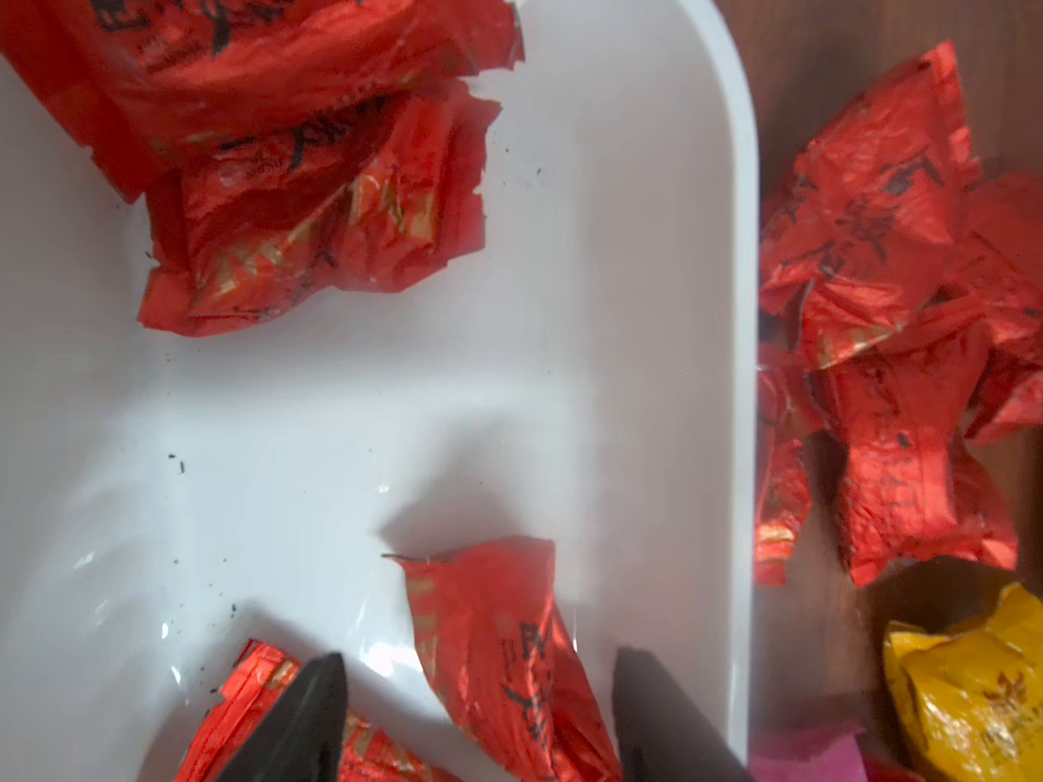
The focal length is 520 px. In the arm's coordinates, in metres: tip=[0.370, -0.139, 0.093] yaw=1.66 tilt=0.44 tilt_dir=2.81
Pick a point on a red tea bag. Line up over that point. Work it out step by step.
Red tea bag: pixel (285, 8)
Going straight down, the gripper lands at: (443, 513)
Offset right in the image ≈ -0.036 m
Offset up in the image ≈ 0.117 m
Image right, in the arm's axes = (cos(yaw), sin(yaw)) = (cos(1.66), sin(1.66)) = (-0.089, 0.996)
Image up, in the arm's axes = (-sin(yaw), cos(yaw)) = (-0.996, -0.089)
Move = offset right * image right + offset up * image up = -0.036 * (-0.089, 0.996) + 0.117 * (-0.996, -0.089) = (-0.113, -0.046) m
Target = tip + move = (0.370, -0.139) + (-0.113, -0.046) = (0.257, -0.185) m
Distance to move = sqrt((-0.113)^2 + (-0.046)^2) = 0.122 m
Lined up already (within 0.02 m)? 0.122 >= 0.02, so no
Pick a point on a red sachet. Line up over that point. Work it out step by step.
Red sachet: pixel (497, 655)
Going straight down, the gripper lands at: (443, 513)
Offset right in the image ≈ 0.011 m
Offset up in the image ≈ -0.027 m
Image right, in the arm's axes = (cos(yaw), sin(yaw)) = (cos(1.66), sin(1.66)) = (-0.089, 0.996)
Image up, in the arm's axes = (-sin(yaw), cos(yaw)) = (-0.996, -0.089)
Move = offset right * image right + offset up * image up = 0.011 * (-0.089, 0.996) + (-0.027) * (-0.996, -0.089) = (0.026, 0.013) m
Target = tip + move = (0.370, -0.139) + (0.026, 0.013) = (0.396, -0.126) m
Distance to move = sqrt(0.026^2 + 0.013^2) = 0.029 m
Lined up already (within 0.02 m)? 0.029 >= 0.02, so no
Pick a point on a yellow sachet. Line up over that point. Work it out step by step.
Yellow sachet: pixel (999, 716)
Going straight down, the gripper lands at: (443, 513)
Offset right in the image ≈ 0.193 m
Offset up in the image ≈ -0.073 m
Image right, in the arm's axes = (cos(yaw), sin(yaw)) = (cos(1.66), sin(1.66)) = (-0.089, 0.996)
Image up, in the arm's axes = (-sin(yaw), cos(yaw)) = (-0.996, -0.089)
Move = offset right * image right + offset up * image up = 0.193 * (-0.089, 0.996) + (-0.073) * (-0.996, -0.089) = (0.056, 0.199) m
Target = tip + move = (0.370, -0.139) + (0.056, 0.199) = (0.426, 0.060) m
Distance to move = sqrt(0.056^2 + 0.199^2) = 0.207 m
Lined up already (within 0.02 m)? 0.207 >= 0.02, so no
